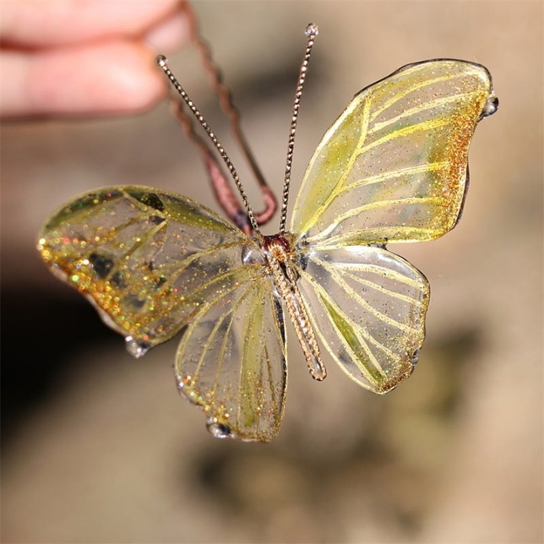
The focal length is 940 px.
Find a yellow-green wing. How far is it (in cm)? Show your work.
Location: (142, 258)
Edge pixels: (40, 239), (240, 268)
Size in pixels = sqrt((240 - 40)**2 + (268 - 239)**2) = 202 px
Actual size ~ 2.9 cm
Distance from the camera = focal length * actual size / size in pixels = 940 * 2.9 / 202 = 13.5 cm
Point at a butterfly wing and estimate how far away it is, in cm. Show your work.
Location: (383, 205)
Edge pixels: (343, 368), (430, 60)
Size in pixels = sqrt((430 - 343)**2 + (368 - 60)**2) = 320 px
Actual size ~ 4.7 cm
Distance from the camera = focal length * actual size / size in pixels = 940 * 4.7 / 320 = 13.8 cm
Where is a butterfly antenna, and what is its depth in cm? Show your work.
Location: (294, 119)
Edge pixels: (279, 233), (310, 23)
Size in pixels = sqrt((310 - 279)**2 + (233 - 23)**2) = 212 px
Actual size ~ 3.1 cm
Distance from the camera = focal length * actual size / size in pixels = 940 * 3.1 / 212 = 13.7 cm
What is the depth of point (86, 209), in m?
0.129
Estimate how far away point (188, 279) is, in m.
0.137
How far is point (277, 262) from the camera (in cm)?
13.7
